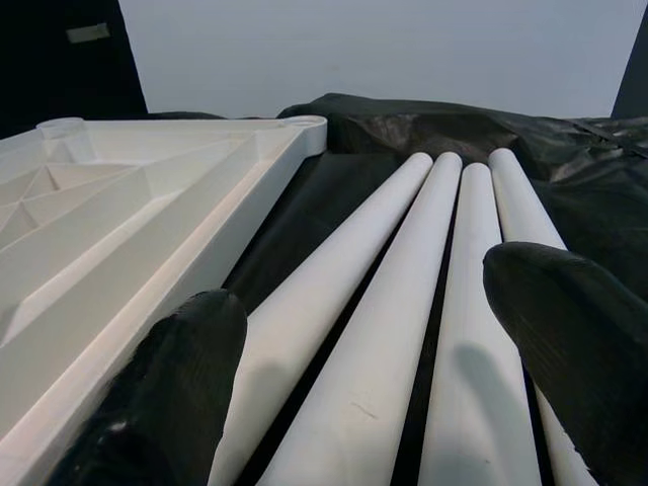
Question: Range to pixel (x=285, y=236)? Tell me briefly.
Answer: Its depth is about 29.7 centimetres.

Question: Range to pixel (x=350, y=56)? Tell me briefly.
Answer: Its depth is about 60.7 centimetres.

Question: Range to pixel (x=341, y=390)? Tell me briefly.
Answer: Its depth is about 13.4 centimetres.

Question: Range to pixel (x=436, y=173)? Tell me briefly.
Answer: Its depth is about 34.1 centimetres.

